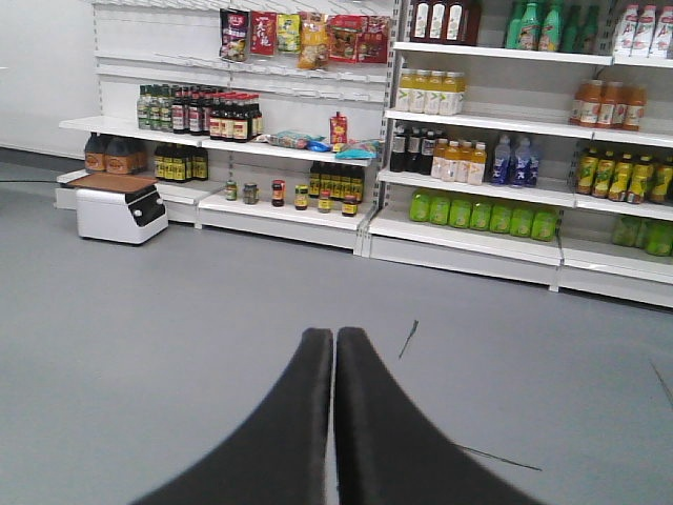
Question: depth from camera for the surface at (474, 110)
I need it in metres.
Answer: 2.641 metres or so.

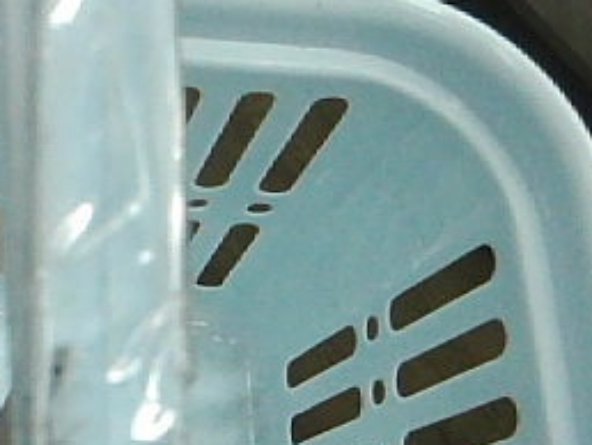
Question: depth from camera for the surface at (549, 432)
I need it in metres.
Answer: 0.244 metres or so.

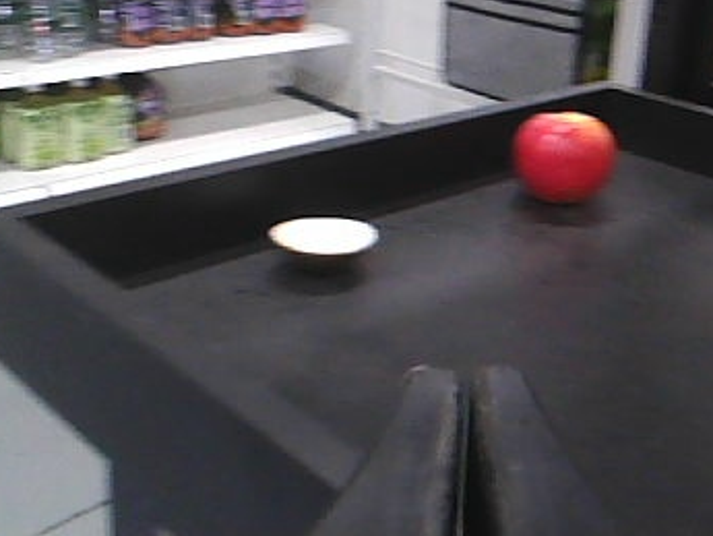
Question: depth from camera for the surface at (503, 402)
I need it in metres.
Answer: 0.119 metres or so.

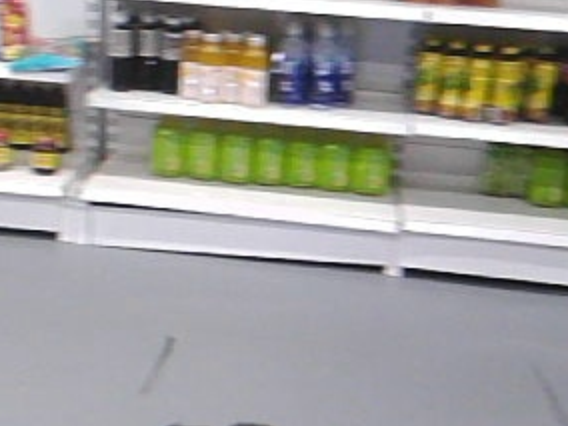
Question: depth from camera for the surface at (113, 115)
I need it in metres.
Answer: 3.118 metres or so.

